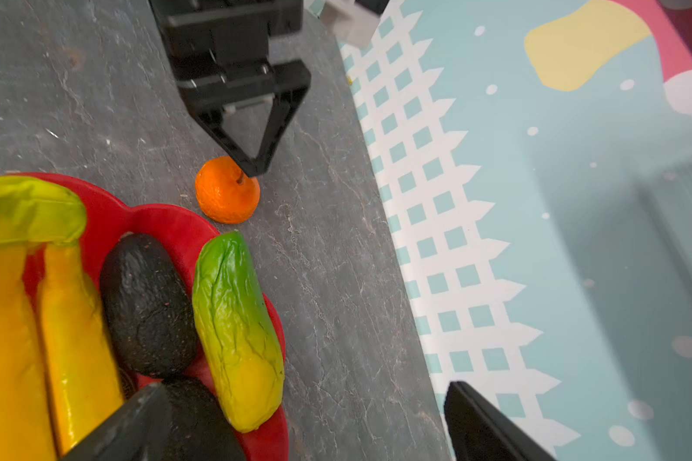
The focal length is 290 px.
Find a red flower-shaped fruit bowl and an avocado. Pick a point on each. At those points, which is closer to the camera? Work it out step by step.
Red flower-shaped fruit bowl: pixel (172, 223), depth ≈ 22.0 cm
Avocado: pixel (146, 303), depth ≈ 18.2 cm
Compare the depths: 18.2 < 22.0
Answer: avocado
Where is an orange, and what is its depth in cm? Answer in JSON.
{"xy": [227, 193], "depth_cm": 26.8}
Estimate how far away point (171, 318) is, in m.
0.189
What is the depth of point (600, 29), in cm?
37.7
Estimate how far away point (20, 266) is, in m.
0.126
